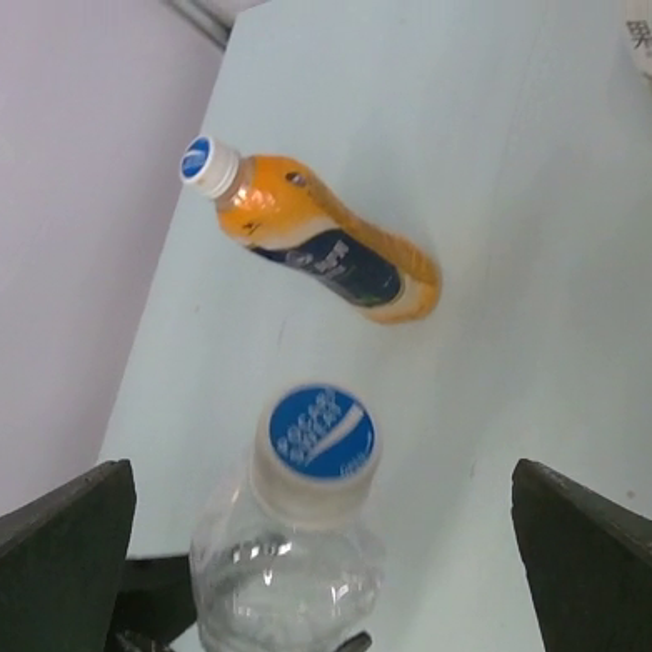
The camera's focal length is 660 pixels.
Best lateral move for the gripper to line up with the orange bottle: left.
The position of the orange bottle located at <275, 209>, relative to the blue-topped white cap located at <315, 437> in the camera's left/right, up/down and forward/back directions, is 0.027 meters to the left, 0.121 meters up and 0.232 meters forward.
